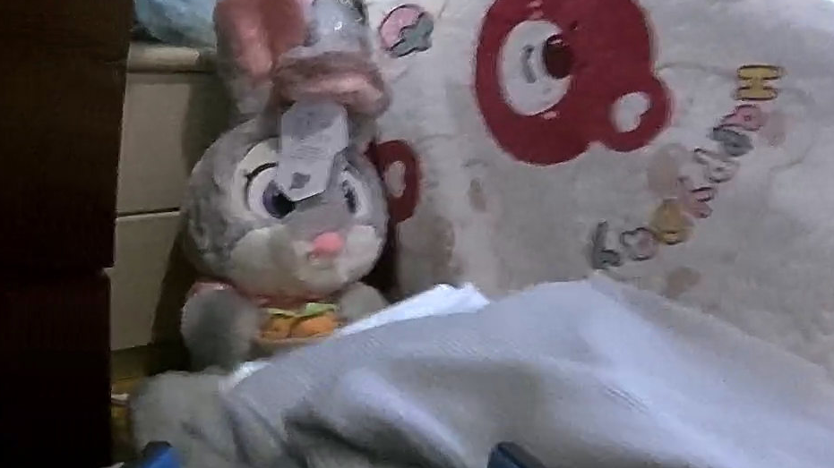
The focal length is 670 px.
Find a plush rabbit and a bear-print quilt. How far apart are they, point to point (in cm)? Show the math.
Plush rabbit: pixel (281, 252), depth ≈ 54.6 cm
Bear-print quilt: pixel (749, 148), depth ≈ 46.5 cm
Difference across the image ≈ 39.6 cm
Depth difference = 54.6 - 46.5 = 8.1 cm
Distance = √(difference across the image² + depth difference²) = √(39.6² + 8.1²) = 40.4 cm
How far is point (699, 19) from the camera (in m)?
0.496
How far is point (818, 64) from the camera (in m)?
0.418
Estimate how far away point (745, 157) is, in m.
0.466
